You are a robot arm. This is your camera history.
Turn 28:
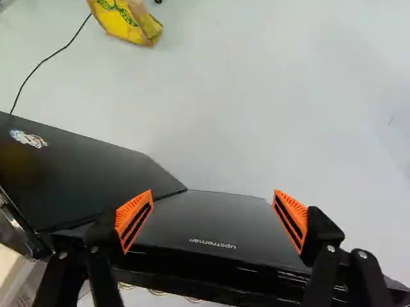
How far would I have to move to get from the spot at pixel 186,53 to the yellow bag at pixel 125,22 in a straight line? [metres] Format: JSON {"result_m": 0.452}
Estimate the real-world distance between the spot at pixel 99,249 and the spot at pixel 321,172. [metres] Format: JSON {"result_m": 1.093}
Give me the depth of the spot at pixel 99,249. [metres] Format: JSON {"result_m": 0.103}
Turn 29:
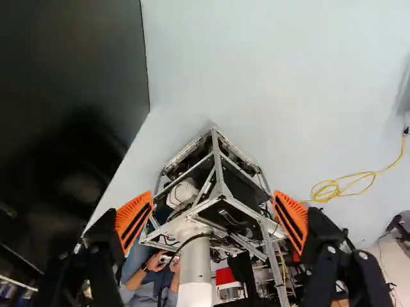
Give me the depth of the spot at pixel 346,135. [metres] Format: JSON {"result_m": 1.047}
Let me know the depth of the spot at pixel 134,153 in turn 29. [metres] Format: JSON {"result_m": 1.053}
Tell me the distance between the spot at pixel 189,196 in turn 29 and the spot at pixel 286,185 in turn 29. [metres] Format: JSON {"result_m": 1.023}
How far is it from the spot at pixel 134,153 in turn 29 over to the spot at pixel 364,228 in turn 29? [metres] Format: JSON {"result_m": 2.985}
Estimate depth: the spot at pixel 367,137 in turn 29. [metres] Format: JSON {"result_m": 1.063}
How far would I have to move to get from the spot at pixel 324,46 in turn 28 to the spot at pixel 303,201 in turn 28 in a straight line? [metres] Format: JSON {"result_m": 1.042}
